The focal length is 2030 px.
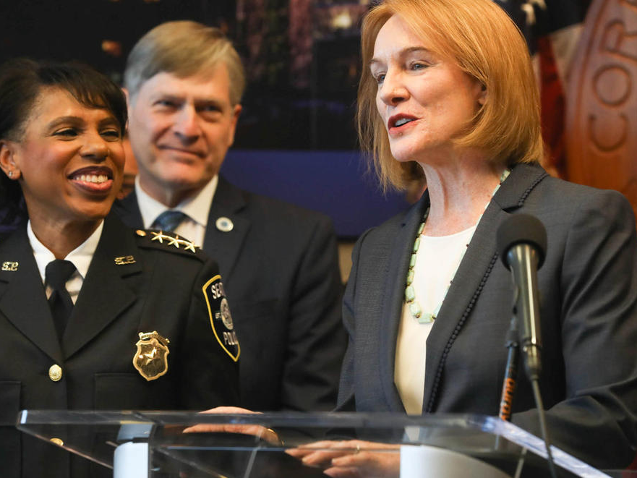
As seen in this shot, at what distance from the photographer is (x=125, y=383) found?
467 cm

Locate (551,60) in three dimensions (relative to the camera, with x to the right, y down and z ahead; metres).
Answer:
(0.86, -0.66, 7.55)

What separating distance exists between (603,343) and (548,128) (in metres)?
3.78

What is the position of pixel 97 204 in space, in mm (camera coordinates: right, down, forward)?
(-550, -86, 5052)

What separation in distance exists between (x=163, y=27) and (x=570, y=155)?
1.52 m

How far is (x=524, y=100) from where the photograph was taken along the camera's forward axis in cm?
447

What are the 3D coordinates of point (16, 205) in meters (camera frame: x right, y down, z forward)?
(-0.80, -0.09, 5.35)

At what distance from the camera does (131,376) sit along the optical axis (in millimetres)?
4694

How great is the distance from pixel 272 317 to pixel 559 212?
2.65 m

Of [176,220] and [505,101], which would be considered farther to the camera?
[176,220]

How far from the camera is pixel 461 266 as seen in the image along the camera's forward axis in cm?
417

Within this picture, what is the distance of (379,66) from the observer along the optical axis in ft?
15.1

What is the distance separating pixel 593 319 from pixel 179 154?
3354mm

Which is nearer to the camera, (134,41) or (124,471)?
(124,471)

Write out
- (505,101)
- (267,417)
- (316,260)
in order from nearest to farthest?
(267,417) < (505,101) < (316,260)

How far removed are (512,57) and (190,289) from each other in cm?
108

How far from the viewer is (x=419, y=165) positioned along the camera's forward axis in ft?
16.3

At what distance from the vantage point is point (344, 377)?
459cm

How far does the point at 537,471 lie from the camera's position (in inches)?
116

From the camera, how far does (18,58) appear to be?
527 cm

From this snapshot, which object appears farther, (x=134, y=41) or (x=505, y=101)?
(x=134, y=41)

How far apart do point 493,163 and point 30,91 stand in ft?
4.19

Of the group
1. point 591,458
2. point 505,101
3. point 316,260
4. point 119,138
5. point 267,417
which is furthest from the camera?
point 316,260
